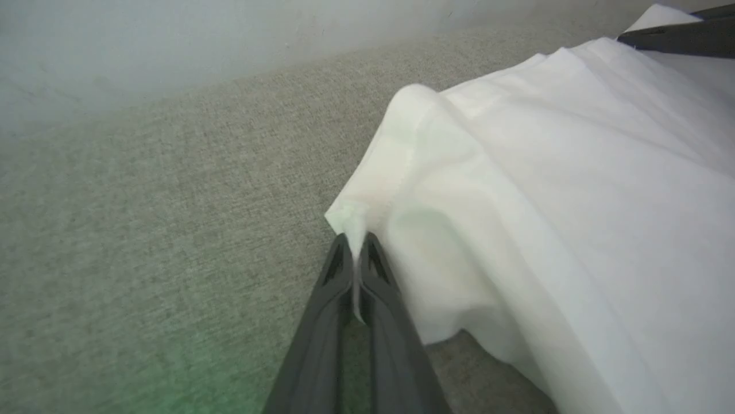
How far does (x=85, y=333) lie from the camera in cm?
8.4

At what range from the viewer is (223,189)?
114 mm

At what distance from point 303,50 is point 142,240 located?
0.709 feet

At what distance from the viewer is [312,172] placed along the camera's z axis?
120 mm

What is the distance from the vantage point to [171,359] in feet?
0.271

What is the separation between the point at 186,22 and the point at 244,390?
0.775ft

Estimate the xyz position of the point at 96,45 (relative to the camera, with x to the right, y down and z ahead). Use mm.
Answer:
(-187, -108, 190)

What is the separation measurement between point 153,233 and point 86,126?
72 mm

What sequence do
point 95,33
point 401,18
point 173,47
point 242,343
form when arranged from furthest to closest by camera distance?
point 401,18 > point 173,47 > point 95,33 > point 242,343

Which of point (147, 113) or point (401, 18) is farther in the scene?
point (401, 18)

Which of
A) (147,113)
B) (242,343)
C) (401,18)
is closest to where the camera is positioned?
(242,343)

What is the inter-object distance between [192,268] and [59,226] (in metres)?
0.057

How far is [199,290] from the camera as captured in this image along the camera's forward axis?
0.093 meters

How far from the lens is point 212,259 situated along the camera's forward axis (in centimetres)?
9.9

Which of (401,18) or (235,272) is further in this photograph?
(401,18)

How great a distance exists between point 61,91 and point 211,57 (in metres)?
0.116

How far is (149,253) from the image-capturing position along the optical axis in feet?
0.320

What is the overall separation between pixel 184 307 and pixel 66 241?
55 millimetres

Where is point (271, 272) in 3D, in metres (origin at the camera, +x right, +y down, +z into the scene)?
(-0.032, 0.025, 0.098)

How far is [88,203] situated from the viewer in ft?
0.352

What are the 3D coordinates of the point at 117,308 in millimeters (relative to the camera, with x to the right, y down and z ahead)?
(-79, 35, 88)

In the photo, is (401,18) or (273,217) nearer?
(273,217)

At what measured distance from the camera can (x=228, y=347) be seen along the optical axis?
8.6 centimetres
